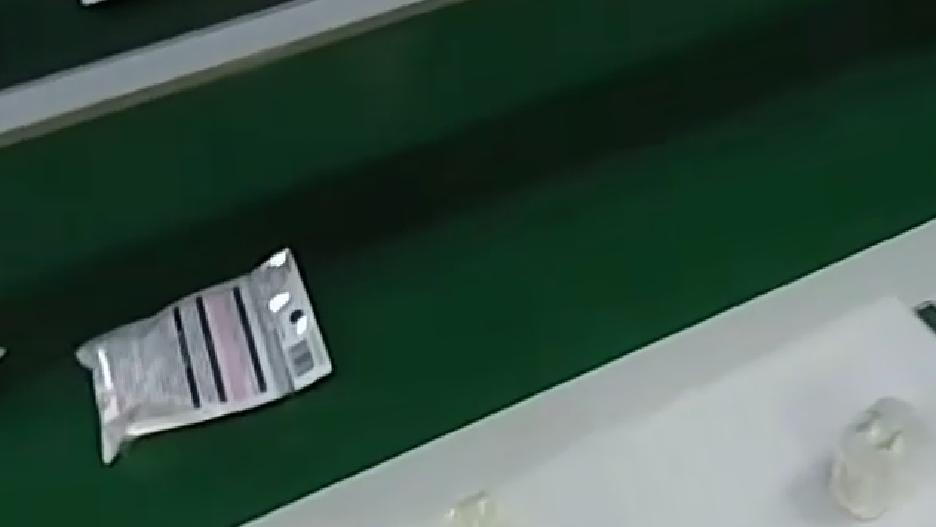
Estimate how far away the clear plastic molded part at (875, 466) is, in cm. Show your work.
Endpoints: (895, 397), (850, 513)
Actual size ~ 5.9 cm
Apparent size = sqrt((895 - 850)**2 + (513 - 397)**2) = 124 px
Focal length ~ 970 px
Depth = focal length * actual size / apparent size = 970 * 5.9 / 124 = 46.2 cm
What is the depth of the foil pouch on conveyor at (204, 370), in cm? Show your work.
Endpoints: (97, 409), (313, 310)
Actual size ~ 14.0 cm
Apparent size = sqrt((313 - 97)**2 + (409 - 310)**2) = 238 px
Depth = focal length * actual size / apparent size = 970 * 14.0 / 238 = 57.1 cm
